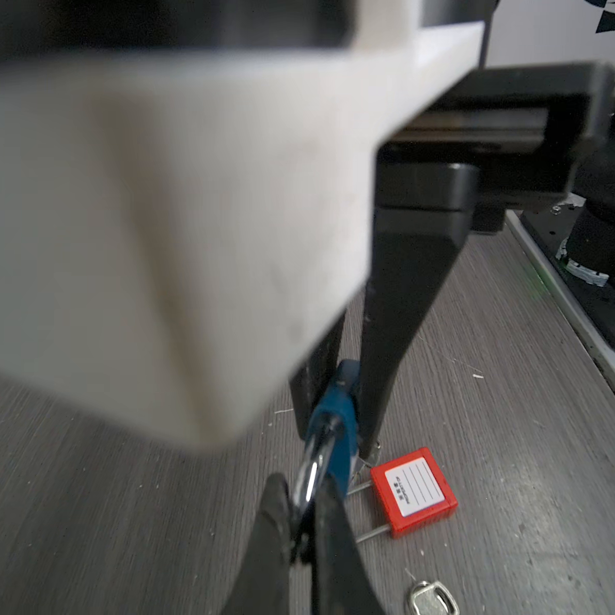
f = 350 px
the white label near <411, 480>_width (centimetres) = 3
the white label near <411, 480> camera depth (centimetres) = 24
